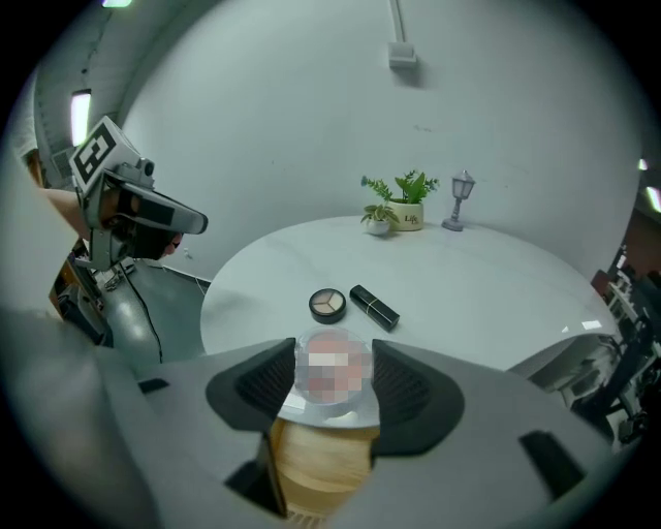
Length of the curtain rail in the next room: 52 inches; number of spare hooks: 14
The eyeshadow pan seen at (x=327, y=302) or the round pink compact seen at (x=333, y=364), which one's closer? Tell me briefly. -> The round pink compact is in front.
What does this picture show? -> A fisheye view shows your gripper holding a round, clear-edged item with a pixelated pinkish face near a white table that has makeup items, potted plants and a small lamp-post ornament on it.
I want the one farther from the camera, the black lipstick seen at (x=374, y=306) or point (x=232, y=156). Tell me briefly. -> Farther: point (x=232, y=156)
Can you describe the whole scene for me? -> Your black gripper fingers are around a round item with a pixelated pinkish face, and a light wooden object is just below it. On the white table ahead are a round black makeup palette, a black tube, two small potted plants and a grey lamp-post ornament. Another handheld device with a black-and-white marker is at the left, in front of a plain pale wall.
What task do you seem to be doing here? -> Handling or tidying makeup items
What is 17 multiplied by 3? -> 51
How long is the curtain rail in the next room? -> 52 inches
